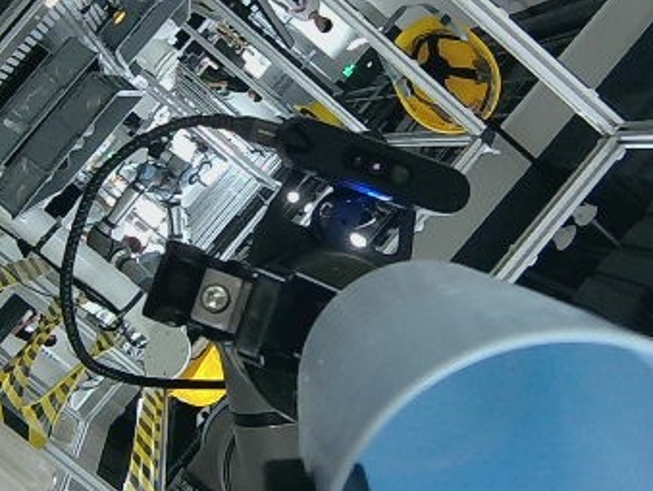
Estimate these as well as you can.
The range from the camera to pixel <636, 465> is eighteen centimetres.
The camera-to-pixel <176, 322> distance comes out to twenty-nine centimetres.
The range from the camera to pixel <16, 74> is two hundred six centimetres.
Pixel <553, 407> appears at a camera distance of twenty centimetres.
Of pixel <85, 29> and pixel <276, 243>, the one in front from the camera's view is pixel <276, 243>.
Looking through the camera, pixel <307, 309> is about thirty centimetres away.
